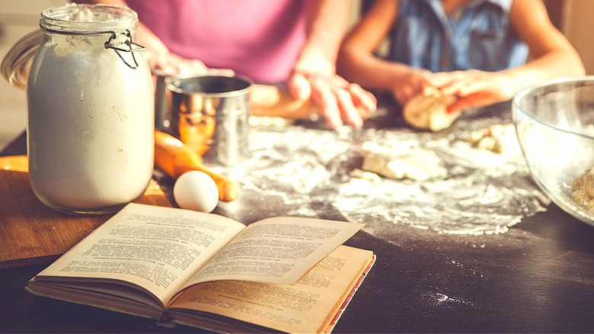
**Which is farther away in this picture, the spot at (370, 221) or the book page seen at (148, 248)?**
The spot at (370, 221).

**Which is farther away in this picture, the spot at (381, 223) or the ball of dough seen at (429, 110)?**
The ball of dough seen at (429, 110).

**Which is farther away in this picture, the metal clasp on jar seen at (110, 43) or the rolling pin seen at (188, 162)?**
The rolling pin.

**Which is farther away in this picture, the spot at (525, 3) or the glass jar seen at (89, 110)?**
The spot at (525, 3).

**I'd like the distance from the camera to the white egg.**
108.2 cm.

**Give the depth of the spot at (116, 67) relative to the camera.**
101.4 cm.

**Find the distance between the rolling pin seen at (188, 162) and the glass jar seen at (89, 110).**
19.3 cm.

